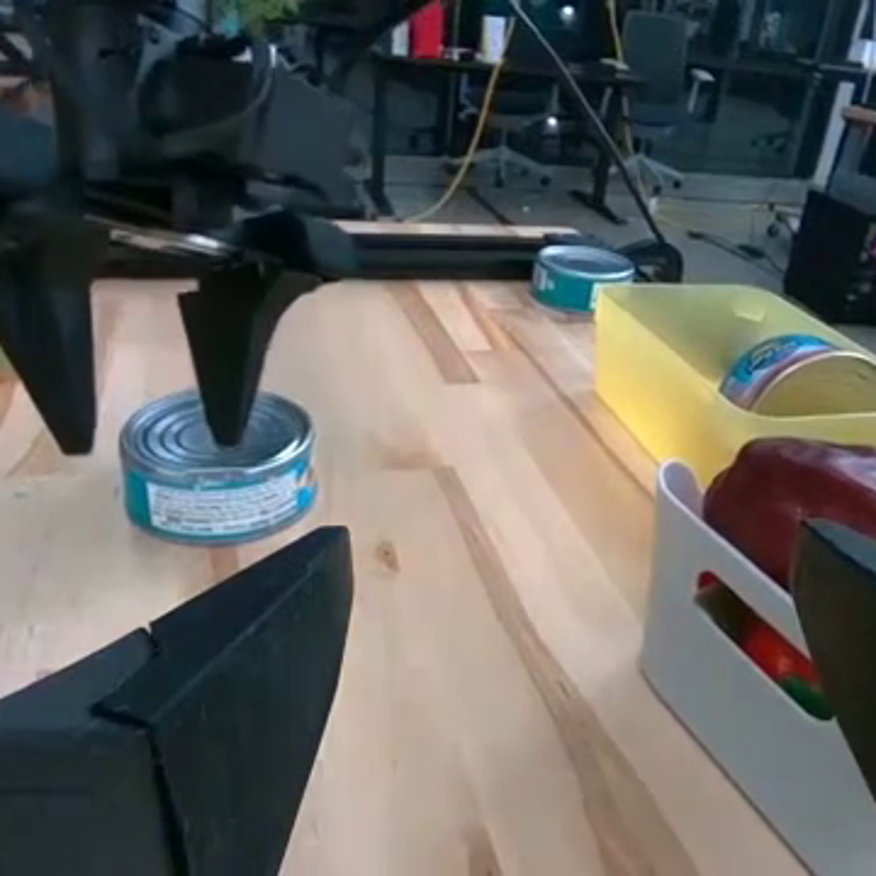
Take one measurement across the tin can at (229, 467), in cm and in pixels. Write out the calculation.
Actual size: about 7.8 cm
Opposite edges: (122, 467), (312, 467)
Size in pixels = 312 - 122 = 190 px
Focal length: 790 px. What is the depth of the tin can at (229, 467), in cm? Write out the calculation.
Depth = focal length * actual size / size in pixels = 790 * 7.8 / 190 = 32.4 cm
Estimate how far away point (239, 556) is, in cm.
33.4
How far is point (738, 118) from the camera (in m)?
4.953
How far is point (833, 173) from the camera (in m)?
3.564
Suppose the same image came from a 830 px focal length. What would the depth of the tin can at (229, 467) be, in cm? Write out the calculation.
Depth = focal length * actual size / size in pixels = 830 * 7.8 / 190 = 34.1 cm
